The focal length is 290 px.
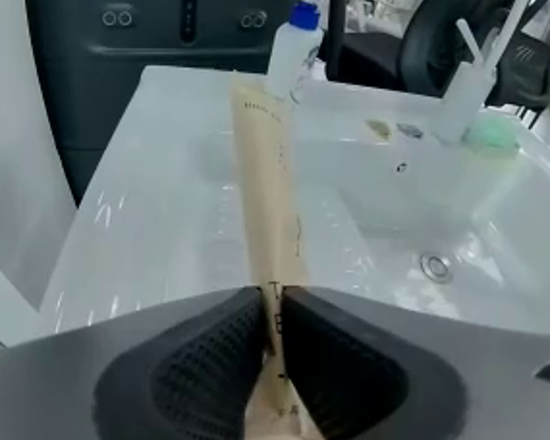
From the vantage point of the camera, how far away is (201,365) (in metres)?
0.08

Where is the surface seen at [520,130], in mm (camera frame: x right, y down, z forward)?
(474, -146, 444)

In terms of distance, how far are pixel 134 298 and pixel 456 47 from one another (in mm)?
847

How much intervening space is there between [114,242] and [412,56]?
2.326 ft

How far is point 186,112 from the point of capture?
288mm

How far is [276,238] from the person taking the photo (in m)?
0.11

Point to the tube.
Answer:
(271, 188)

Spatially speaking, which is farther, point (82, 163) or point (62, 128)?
point (82, 163)

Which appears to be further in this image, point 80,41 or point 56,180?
point 56,180

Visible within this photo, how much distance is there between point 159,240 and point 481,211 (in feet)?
1.71

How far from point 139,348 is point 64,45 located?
48.9cm

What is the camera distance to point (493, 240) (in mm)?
464

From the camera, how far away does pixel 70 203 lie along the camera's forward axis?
510mm

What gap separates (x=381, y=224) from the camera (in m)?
0.43

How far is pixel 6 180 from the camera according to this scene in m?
0.30

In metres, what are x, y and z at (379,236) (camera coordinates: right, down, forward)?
(0.156, 0.028, 0.432)

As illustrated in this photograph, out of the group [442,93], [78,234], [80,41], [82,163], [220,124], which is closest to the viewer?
[78,234]

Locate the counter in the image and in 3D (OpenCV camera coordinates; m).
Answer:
(141, 188), at (-0.105, -0.022, 0.216)

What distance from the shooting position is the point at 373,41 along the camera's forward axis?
80.9cm
